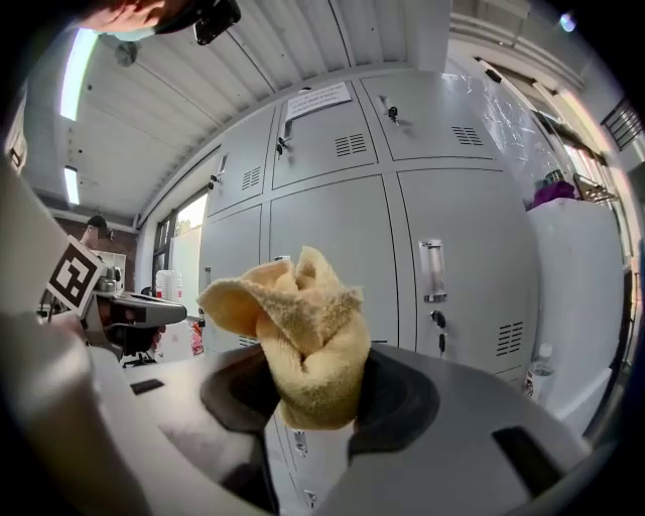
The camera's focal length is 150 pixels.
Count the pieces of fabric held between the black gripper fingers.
Just one
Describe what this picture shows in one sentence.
A gripper holds a crumpled yellow cloth in front of a row of pale grey metal lockers in a room with a white ceiling.
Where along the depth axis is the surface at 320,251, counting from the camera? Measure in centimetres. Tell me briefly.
That's 29.6 centimeters.
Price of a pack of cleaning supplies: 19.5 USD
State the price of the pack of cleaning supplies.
The pack of cleaning supplies costs 19.5 USD.
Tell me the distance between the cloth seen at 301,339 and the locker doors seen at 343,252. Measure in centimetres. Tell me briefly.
Around 23.1 centimeters.
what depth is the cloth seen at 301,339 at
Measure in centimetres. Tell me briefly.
Somewhere near 6.2 centimeters.
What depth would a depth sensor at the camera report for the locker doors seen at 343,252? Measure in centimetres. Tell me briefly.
Roughly 28.2 centimeters from the viewpoint.
